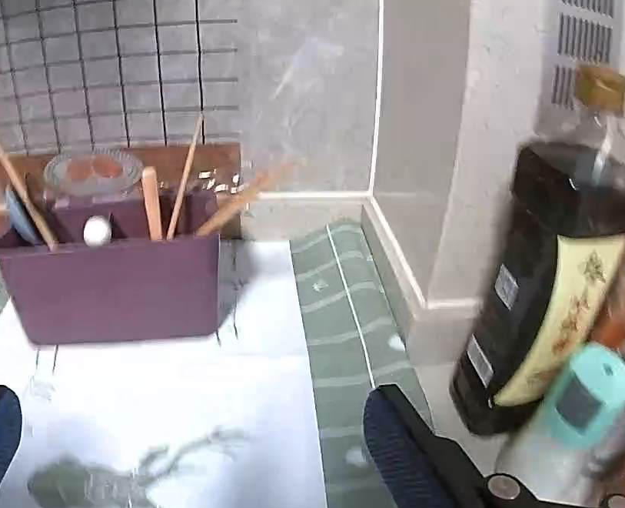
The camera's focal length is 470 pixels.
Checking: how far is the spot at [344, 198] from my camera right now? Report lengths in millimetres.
The spot at [344, 198] sits about 538 millimetres away.
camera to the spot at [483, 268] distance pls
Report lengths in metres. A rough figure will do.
0.37 metres or so.
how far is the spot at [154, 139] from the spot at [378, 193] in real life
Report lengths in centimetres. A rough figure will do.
Around 25 centimetres.
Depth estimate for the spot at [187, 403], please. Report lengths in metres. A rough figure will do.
About 0.34 metres from the camera.
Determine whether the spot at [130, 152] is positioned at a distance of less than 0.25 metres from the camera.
No.
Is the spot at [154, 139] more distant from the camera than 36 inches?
No.
